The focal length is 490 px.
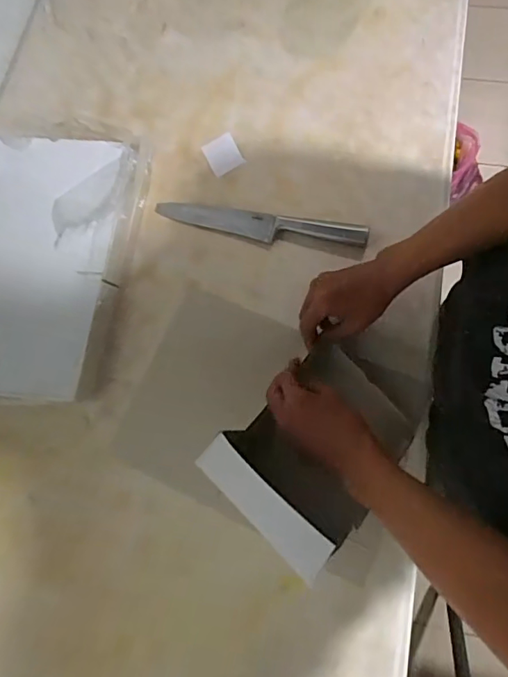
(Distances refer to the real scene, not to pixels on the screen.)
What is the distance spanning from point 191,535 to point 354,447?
0.845 ft

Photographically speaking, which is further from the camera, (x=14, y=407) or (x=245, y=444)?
(x=14, y=407)

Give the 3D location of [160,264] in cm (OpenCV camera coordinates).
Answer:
(-12.8, -11.2, 71.1)

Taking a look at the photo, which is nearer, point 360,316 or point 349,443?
point 349,443

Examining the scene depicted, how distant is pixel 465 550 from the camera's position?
1.371 ft

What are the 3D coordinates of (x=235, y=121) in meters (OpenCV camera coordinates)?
(-0.029, -0.340, 0.717)

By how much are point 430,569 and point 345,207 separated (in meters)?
0.432

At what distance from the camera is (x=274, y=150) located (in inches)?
27.48

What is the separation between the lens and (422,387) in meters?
0.624

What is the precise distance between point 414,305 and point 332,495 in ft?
0.839

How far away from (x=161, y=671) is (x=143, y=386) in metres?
0.312

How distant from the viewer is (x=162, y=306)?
71.9cm

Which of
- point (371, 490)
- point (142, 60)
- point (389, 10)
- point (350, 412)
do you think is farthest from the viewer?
point (142, 60)

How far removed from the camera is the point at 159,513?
0.701 metres

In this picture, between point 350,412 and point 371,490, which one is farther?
point 350,412

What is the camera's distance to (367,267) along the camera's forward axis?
57.2 cm

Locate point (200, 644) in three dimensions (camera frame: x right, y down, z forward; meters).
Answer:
(-0.051, 0.331, 0.675)

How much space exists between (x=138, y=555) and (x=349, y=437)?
319mm

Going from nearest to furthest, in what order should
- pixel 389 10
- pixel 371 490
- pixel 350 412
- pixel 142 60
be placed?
pixel 371 490
pixel 350 412
pixel 389 10
pixel 142 60

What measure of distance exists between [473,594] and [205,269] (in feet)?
1.586

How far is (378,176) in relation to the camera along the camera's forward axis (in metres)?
0.652

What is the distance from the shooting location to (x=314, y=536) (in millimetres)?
516

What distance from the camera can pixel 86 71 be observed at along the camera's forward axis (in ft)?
2.516
